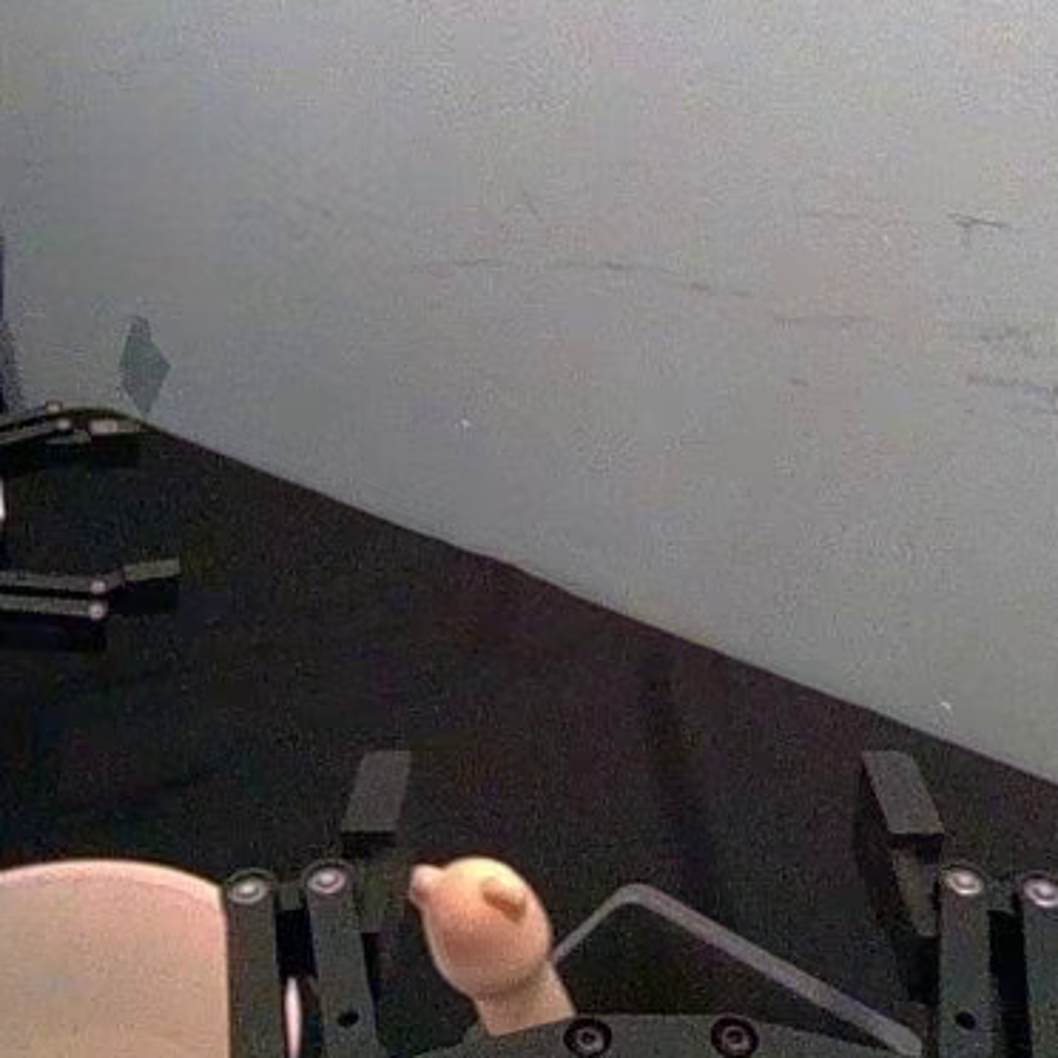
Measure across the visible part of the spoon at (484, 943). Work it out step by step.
True span ~ 1.9 cm
Endpoints: (434, 961), (550, 922)
Span in pixels = sqrt((550 - 434)**2 + (961 - 922)**2) = 122 px
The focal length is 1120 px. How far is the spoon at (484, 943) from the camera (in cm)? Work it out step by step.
Distance from the camera = focal length * true span / span in pixels = 1120 * 1.9 / 122 = 17.4 cm
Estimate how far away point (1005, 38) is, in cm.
39.9
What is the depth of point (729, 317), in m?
0.504
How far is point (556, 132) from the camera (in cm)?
53.6
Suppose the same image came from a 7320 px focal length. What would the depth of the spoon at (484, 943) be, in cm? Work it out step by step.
Distance from the camera = focal length * true span / span in pixels = 7320 * 1.9 / 122 = 114.0 cm
